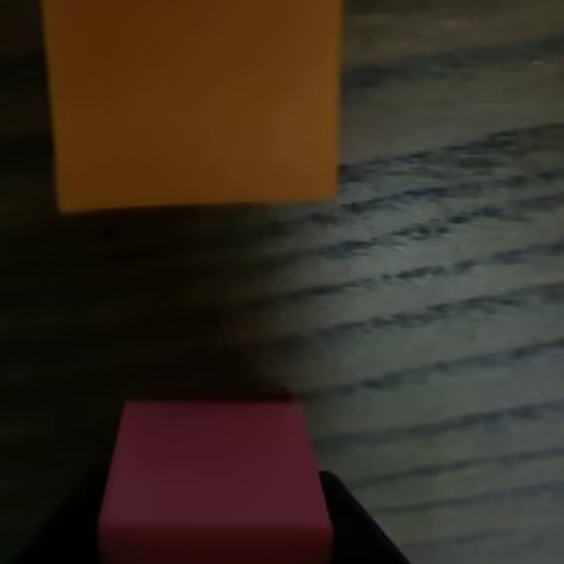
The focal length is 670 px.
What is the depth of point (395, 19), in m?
0.084
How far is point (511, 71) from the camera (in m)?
0.087
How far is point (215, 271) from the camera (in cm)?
9.2
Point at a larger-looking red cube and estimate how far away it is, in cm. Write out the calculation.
Position in the image: (215, 534)
Edges: (100, 518), (327, 518)
Span in pixels = 327 - 100 = 227 px
Actual span ≈ 2.5 cm
Depth = focal length * actual span / span in pixels = 670 * 2.5 / 227 = 7.4 cm
